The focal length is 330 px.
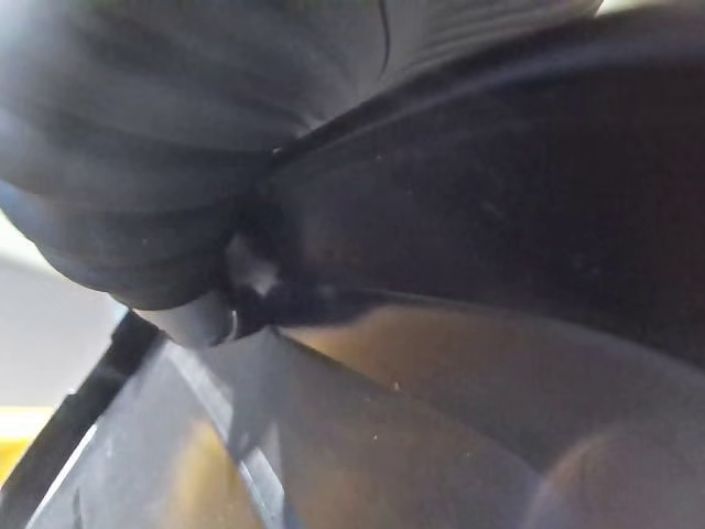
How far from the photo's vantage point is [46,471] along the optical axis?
115 mm

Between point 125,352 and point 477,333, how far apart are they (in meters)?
0.137

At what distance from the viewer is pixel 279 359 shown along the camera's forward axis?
0.091m

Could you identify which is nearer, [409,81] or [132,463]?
[409,81]

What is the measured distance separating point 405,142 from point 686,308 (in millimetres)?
53

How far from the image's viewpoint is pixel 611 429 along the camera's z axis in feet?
0.272

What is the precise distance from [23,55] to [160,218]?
23 millimetres

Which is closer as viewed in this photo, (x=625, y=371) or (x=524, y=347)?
(x=524, y=347)

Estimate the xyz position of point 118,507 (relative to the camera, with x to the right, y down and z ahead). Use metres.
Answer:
(-0.101, 0.103, 0.149)

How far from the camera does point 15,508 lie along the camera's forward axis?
0.112m

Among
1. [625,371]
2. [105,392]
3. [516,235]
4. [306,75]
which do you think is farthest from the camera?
[105,392]

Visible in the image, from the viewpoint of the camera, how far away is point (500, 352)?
6.6 centimetres

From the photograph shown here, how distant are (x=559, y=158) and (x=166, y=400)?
0.392ft

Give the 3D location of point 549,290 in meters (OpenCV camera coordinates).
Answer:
(0.035, 0.002, 0.057)

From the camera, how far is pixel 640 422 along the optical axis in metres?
0.080

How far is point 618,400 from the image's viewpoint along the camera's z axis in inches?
3.30

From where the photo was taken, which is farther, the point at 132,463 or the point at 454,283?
the point at 132,463

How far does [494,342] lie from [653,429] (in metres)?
0.054

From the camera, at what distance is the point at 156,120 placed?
0.037 meters

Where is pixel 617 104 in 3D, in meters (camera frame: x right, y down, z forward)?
(0.035, -0.023, 0.043)

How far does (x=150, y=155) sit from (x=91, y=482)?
0.394 ft

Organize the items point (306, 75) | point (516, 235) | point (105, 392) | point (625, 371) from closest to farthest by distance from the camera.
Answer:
point (306, 75) < point (516, 235) < point (625, 371) < point (105, 392)

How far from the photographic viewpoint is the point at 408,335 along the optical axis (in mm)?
73
